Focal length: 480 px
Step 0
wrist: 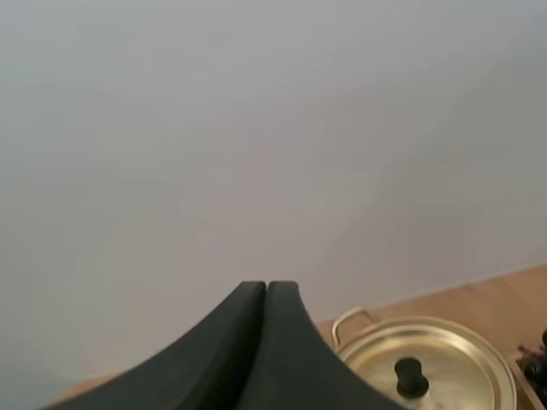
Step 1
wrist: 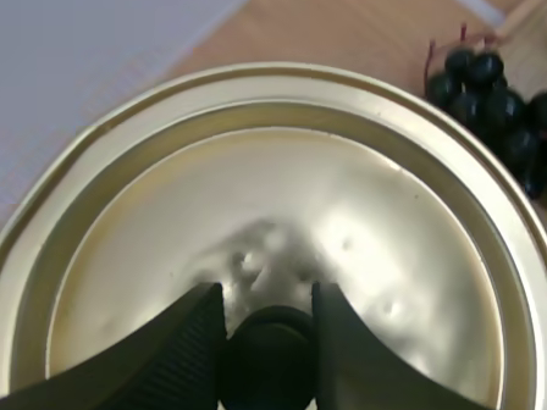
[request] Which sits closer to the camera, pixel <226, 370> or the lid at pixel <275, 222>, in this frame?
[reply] Pixel <226, 370>
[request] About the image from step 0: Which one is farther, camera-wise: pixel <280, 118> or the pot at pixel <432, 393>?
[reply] Pixel <280, 118>
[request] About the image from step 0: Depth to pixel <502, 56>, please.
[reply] About 47.6 centimeters
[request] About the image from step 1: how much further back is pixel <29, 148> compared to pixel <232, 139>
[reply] About 13.1 centimeters
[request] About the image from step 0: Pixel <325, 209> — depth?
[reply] About 55.4 centimeters
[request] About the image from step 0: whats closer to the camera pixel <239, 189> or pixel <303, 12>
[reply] Pixel <303, 12>
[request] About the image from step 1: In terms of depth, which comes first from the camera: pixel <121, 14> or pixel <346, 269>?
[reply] Pixel <346, 269>
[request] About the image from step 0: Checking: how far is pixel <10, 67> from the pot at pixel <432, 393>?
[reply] About 48.4 centimeters
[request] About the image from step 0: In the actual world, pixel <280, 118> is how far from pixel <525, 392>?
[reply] About 35.4 centimeters
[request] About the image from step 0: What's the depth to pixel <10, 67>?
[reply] About 46.5 centimeters
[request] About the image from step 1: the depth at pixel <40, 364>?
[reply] About 15.8 centimeters
